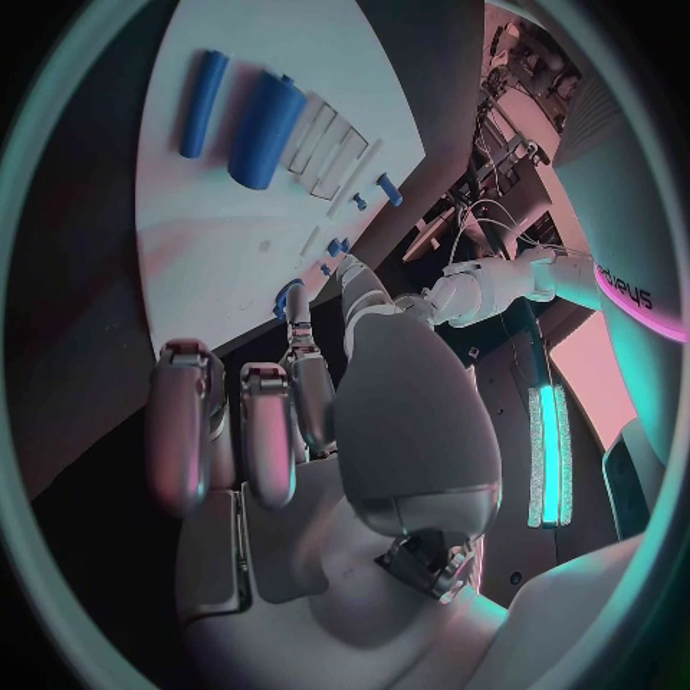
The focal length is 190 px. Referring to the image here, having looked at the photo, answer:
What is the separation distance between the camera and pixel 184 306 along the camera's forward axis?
0.574 feet

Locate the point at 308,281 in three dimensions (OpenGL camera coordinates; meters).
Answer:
(-0.066, 0.106, -0.395)

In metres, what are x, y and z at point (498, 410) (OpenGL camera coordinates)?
(2.063, -0.693, -1.968)

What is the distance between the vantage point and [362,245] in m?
0.466

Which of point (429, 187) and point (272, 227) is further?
point (429, 187)

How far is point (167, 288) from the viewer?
0.137m

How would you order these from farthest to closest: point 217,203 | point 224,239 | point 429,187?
point 429,187 > point 224,239 > point 217,203

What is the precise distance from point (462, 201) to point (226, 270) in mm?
908

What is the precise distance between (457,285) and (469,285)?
0.028m

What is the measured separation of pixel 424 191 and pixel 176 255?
1.850ft

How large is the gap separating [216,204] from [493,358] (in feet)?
11.694

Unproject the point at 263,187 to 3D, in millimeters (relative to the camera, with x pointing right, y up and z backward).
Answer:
(-53, 87, -112)

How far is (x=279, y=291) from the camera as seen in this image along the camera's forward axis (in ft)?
1.114

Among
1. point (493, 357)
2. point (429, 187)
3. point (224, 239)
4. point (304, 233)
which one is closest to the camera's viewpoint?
point (224, 239)

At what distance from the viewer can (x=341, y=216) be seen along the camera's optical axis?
10.62 inches

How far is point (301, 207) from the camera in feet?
0.667

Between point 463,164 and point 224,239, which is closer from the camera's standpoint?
point 224,239

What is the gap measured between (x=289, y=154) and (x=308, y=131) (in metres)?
0.022

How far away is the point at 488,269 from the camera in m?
0.328

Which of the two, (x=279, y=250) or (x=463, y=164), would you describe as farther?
(x=463, y=164)

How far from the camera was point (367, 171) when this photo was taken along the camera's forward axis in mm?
214

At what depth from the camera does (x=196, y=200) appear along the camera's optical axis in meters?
0.105

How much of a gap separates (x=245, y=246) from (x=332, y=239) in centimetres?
16.7
